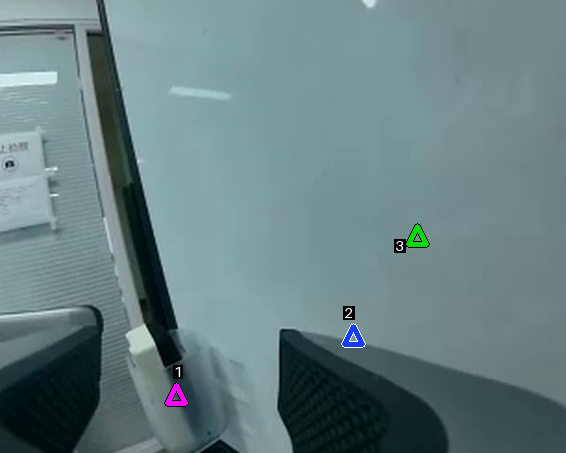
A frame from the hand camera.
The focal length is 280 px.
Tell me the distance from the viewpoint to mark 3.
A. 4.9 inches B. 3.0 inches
A
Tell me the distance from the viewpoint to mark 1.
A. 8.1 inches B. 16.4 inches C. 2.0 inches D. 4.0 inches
A
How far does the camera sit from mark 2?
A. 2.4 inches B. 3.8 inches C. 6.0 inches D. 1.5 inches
C
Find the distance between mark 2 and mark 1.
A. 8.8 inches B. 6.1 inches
B
